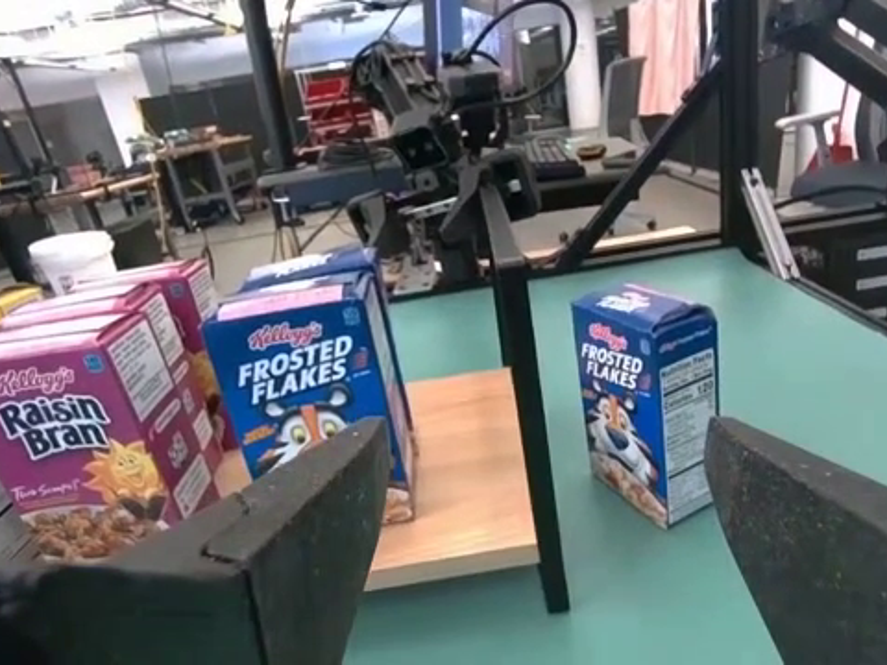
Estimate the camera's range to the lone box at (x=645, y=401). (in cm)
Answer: about 32.0cm
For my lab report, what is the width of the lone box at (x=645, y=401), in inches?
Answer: about 3.2in
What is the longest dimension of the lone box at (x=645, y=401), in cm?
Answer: about 13.3cm
